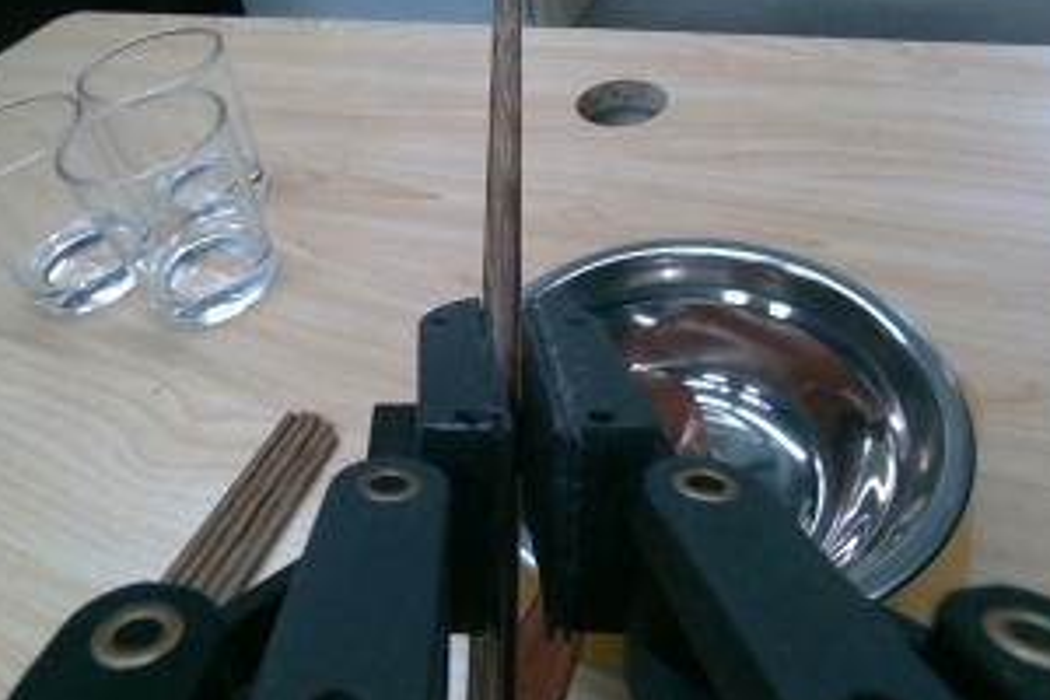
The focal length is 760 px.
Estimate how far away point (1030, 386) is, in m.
0.251
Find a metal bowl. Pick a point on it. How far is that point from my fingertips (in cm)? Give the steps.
Where the fingertips would meet: pixel (498, 359), depth ~ 11.2 cm
Metal bowl: pixel (820, 379), depth ~ 23.4 cm
Ahead = object depth - fingertip depth = 23.4 - 11.2 = 12.2 cm
Right of the fingertips ~ 10.9 cm
Down from the fingertips ~ 1.3 cm
Straight-line distance = sqrt(ahead**2 + right**2 + down**2) = sqrt(12.2**2 + 10.9**2 + 1.3**2) = 16.4 cm
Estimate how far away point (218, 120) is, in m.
0.310
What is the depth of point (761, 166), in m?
0.359
